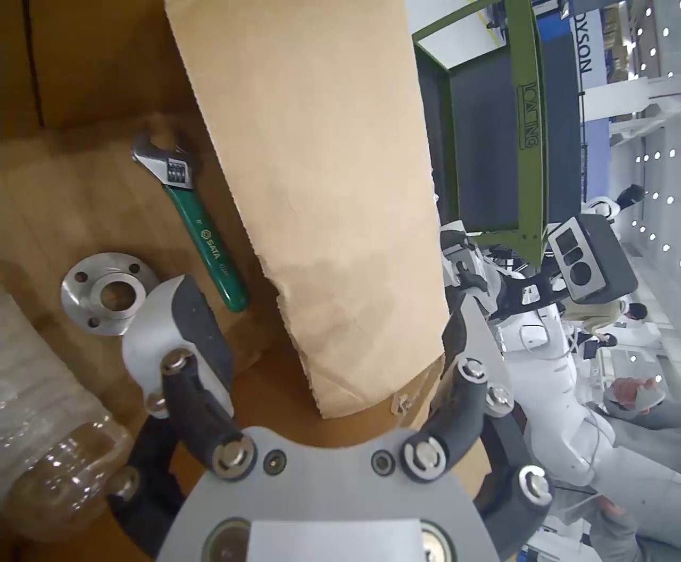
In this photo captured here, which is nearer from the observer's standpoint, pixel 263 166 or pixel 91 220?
pixel 263 166

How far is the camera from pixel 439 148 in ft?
3.471

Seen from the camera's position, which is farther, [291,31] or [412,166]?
[412,166]

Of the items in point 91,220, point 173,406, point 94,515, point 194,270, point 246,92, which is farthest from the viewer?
point 194,270

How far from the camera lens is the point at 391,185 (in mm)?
142

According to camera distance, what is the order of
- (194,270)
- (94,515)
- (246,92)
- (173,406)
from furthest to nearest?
(194,270), (94,515), (246,92), (173,406)

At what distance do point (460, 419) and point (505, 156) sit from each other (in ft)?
4.055

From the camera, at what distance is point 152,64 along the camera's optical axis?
13.0 cm

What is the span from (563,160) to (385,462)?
47.95 inches

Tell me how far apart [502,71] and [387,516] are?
4.558ft

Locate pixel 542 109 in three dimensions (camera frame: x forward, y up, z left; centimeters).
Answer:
(63.9, 47.1, -57.4)

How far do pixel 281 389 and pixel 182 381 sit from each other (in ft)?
0.451

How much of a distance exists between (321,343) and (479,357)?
3.03 inches

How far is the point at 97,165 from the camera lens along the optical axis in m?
0.157

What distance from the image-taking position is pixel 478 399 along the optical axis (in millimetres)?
72

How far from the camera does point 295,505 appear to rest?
5.2 cm

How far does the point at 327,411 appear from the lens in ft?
0.514

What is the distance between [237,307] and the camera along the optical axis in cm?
22.4

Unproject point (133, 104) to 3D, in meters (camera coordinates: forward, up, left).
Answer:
(0.157, 0.119, 0.131)

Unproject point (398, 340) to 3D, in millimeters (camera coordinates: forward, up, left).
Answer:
(163, -36, -43)

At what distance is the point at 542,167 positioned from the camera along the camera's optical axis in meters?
0.658

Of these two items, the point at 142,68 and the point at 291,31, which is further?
the point at 142,68

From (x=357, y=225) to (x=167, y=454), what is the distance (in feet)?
0.396
